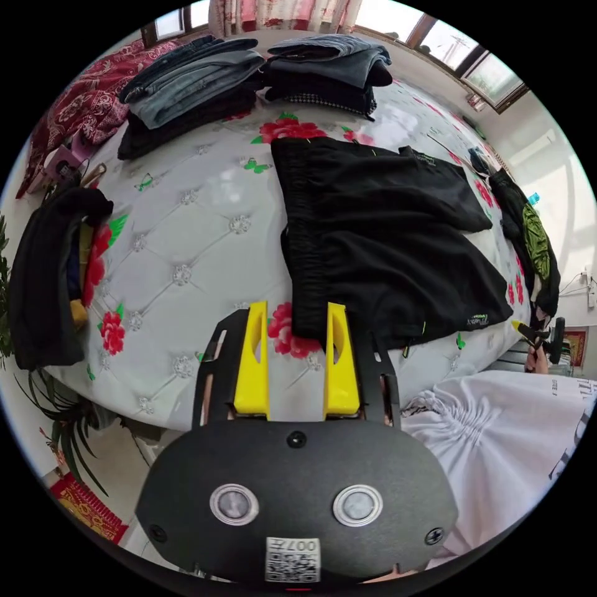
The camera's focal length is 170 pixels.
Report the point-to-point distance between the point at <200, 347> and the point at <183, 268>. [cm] Approximately 18.2 cm.
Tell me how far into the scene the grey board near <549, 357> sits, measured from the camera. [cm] No grey board in view.
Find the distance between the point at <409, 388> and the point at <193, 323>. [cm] Approximately 56.0 cm.
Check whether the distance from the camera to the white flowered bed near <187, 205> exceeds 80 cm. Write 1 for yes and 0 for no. 0
